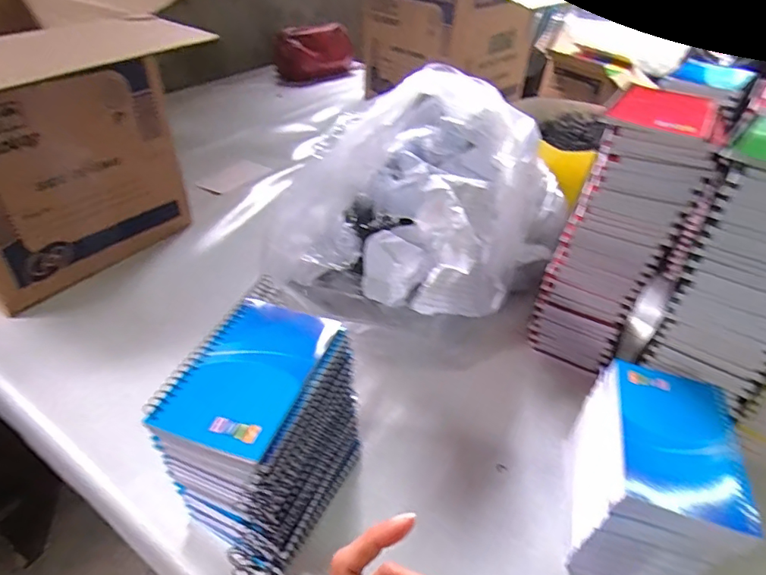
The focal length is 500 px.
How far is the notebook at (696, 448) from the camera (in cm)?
35.4
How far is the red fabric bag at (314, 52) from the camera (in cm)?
136.6
